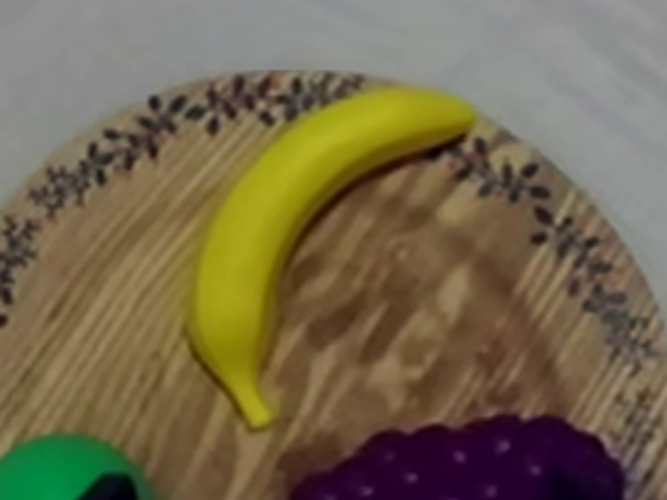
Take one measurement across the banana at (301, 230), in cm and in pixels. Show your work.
True size ≈ 13.8 cm
Endpoints: (208, 369), (398, 89)
Size in pixels = √((398 - 208)² + (369 - 89)²) = 338 px
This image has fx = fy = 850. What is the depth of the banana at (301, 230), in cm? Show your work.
Distance = focal length × true size / size in pixels = 850 × 13.8 / 338 = 34.7 cm
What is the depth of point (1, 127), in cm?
38.3
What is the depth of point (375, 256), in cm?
36.1
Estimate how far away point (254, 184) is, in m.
0.33
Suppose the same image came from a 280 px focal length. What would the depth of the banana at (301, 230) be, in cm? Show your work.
Distance = focal length × true size / size in pixels = 280 × 13.8 / 338 = 11.4 cm
